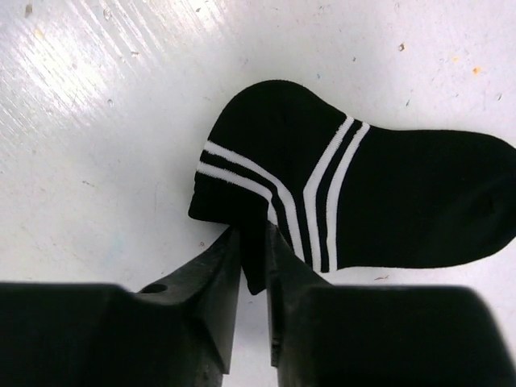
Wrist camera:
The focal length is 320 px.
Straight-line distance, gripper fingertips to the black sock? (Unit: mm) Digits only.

56

